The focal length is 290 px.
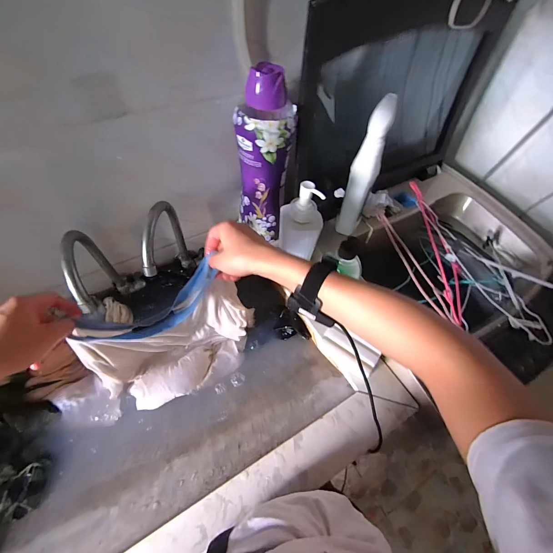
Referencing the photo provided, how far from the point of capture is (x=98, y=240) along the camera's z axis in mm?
586

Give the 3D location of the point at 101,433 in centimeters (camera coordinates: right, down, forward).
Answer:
(-31.7, 28.4, 52.1)

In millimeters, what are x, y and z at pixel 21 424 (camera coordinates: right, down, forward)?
(-451, 262, 509)

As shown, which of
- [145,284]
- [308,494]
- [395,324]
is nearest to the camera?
[395,324]

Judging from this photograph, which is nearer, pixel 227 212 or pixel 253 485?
pixel 253 485

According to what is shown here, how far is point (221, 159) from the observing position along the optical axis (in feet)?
2.040

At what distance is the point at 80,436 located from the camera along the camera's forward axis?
515 mm

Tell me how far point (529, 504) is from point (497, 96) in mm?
1006

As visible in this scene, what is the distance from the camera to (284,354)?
0.633m

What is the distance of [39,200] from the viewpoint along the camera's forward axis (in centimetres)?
73.5

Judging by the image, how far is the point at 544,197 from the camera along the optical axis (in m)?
0.811

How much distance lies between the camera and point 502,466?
6.95 inches

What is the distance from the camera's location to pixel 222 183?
25.82 inches

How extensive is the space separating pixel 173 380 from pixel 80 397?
179mm

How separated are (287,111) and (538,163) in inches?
30.24

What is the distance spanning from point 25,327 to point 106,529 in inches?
13.52

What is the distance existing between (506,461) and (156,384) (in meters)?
0.524

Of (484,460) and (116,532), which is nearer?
(484,460)

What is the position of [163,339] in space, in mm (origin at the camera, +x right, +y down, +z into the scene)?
(-210, 117, 537)

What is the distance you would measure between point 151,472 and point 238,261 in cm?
40.0

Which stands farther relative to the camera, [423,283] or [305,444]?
[423,283]

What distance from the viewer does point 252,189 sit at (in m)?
0.593

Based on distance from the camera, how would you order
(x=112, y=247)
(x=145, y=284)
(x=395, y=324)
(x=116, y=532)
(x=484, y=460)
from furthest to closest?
(x=145, y=284)
(x=112, y=247)
(x=116, y=532)
(x=395, y=324)
(x=484, y=460)
